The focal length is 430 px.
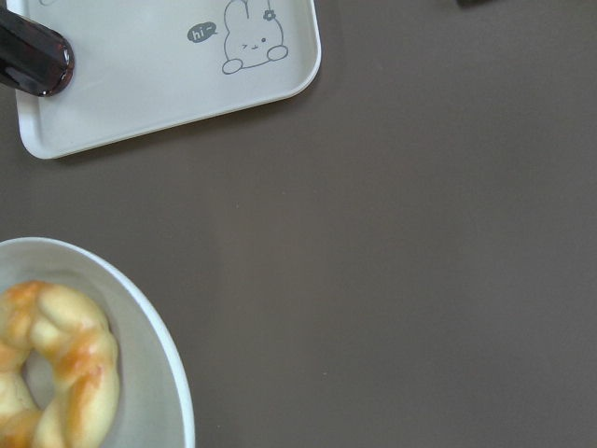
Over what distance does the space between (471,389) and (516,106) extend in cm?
20.2

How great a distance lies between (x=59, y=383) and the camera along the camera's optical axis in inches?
9.14

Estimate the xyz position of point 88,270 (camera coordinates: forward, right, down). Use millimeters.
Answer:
(240, -118, 27)

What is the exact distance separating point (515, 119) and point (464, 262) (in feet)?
0.35

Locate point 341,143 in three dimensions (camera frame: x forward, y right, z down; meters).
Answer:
(0.337, 0.033, -0.062)

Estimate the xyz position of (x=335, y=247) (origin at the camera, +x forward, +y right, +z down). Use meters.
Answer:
(0.338, 0.028, 0.020)

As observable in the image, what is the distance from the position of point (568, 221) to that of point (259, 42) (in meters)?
0.27

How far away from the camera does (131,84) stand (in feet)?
1.30

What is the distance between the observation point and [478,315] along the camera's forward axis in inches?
12.04

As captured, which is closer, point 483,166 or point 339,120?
point 483,166

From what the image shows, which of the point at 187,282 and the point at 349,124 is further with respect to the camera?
the point at 187,282

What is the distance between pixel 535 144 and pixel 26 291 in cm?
33.4

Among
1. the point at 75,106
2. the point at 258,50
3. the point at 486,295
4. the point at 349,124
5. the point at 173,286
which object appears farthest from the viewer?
the point at 75,106

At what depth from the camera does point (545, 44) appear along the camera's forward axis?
296 millimetres

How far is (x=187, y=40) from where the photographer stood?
14.89 inches

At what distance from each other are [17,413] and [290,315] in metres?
0.19

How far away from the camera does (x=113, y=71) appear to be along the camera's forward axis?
401mm

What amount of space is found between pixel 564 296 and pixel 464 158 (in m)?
0.12

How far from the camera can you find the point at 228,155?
1.203 feet

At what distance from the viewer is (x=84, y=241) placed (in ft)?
1.35

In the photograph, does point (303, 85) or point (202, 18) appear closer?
point (303, 85)

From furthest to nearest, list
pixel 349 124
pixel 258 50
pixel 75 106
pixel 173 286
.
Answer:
1. pixel 75 106
2. pixel 173 286
3. pixel 258 50
4. pixel 349 124

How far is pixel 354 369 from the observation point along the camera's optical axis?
332 millimetres
